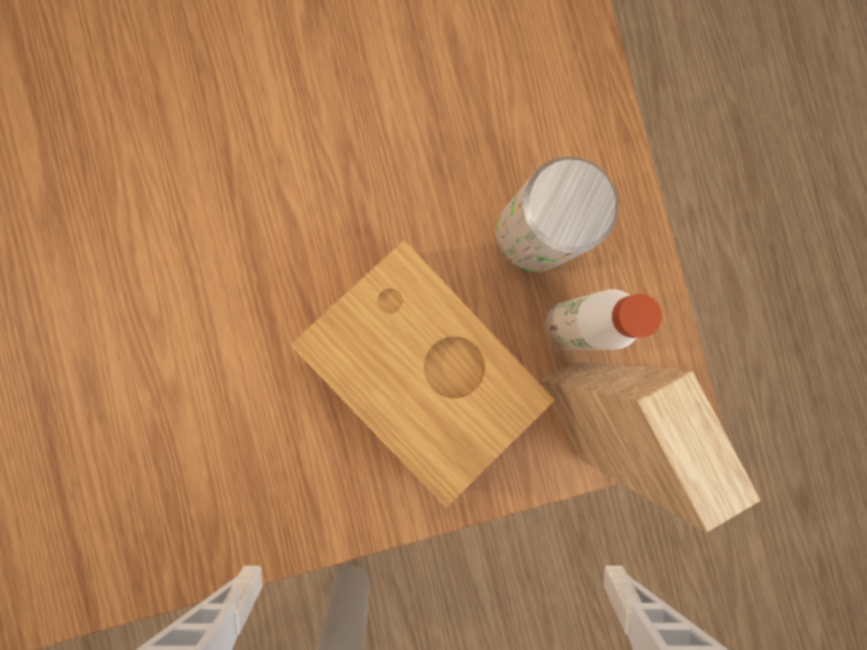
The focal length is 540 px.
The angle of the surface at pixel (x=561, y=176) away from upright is 90°.
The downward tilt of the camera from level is 85°.
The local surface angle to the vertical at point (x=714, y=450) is 90°.
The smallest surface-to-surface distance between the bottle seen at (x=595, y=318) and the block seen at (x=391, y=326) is 4.8 cm.
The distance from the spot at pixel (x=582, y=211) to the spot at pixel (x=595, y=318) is 8.1 cm.
